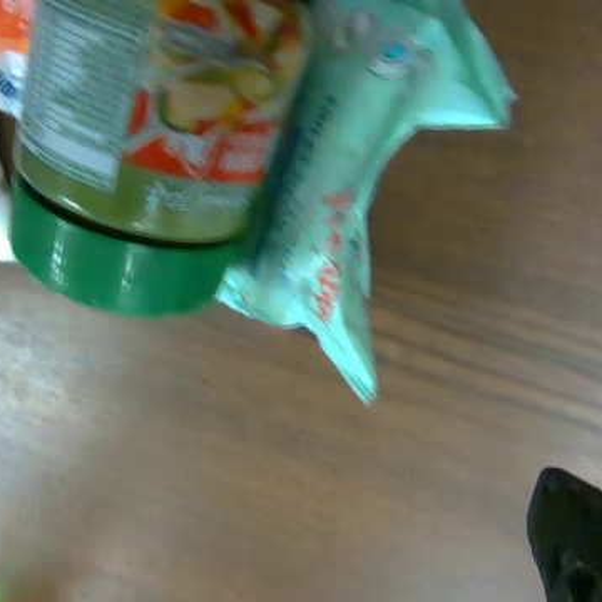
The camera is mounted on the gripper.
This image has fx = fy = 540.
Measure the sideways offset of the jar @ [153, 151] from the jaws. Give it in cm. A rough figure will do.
2 centimetres left, approximately.
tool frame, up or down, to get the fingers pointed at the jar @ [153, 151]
It's up.
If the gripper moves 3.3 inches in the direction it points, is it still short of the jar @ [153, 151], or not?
No.
